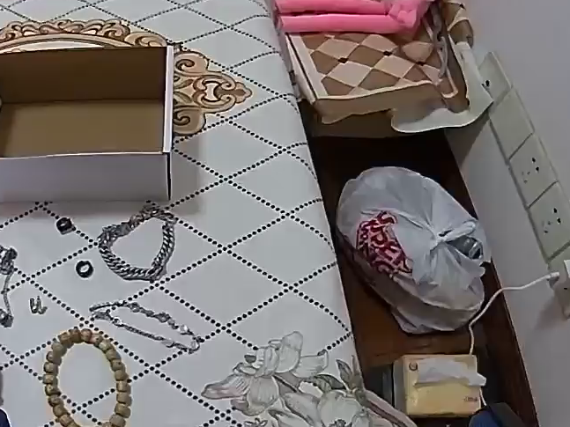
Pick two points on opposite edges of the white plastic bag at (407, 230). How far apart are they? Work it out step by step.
Real size ≈ 30.7 cm
Edges: (364, 172), (471, 317)
Size in pixels = √((471 - 364)² + (317 - 172)²) = 180 px
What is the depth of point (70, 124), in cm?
48.8
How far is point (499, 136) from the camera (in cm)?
81.5
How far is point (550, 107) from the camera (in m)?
0.681
